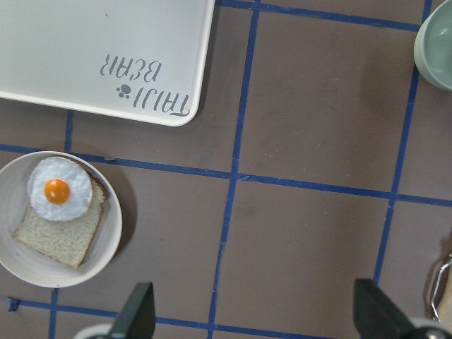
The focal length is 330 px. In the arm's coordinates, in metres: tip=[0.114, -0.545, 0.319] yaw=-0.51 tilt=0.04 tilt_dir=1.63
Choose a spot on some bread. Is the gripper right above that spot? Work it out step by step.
Bread: pixel (61, 240)
Spot straight below the gripper: (241, 196)
Offset right in the picture ≈ -0.261 m
Offset up in the picture ≈ -0.059 m
Picture right, in the arm's axes = (cos(yaw), sin(yaw)) = (cos(-0.51), sin(-0.51)) = (0.873, -0.488)
Picture up, in the arm's axes = (-sin(yaw), cos(yaw)) = (0.488, 0.873)
Move = offset right × picture right + offset up × picture up = -0.261 × (0.873, -0.488) + (-0.059) × (0.488, 0.873) = (-0.257, 0.076) m
Goal = tip + move = (0.114, -0.545) + (-0.257, 0.076) = (-0.143, -0.469) m
Length of the move = √((-0.257)² + 0.076²) = 0.268 m
Lined up (within 0.02 m)? 0.268 ≥ 0.02, so no
